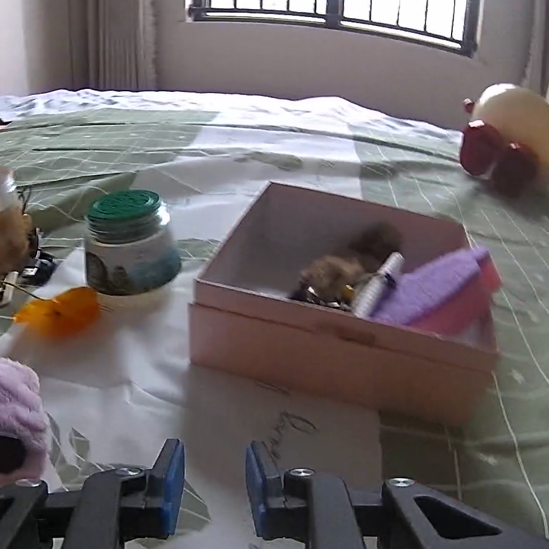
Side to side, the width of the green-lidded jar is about 7.4 cm.
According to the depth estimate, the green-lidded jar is 35.0 cm from the camera.
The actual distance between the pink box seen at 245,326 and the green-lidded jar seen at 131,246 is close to 12.5 cm.
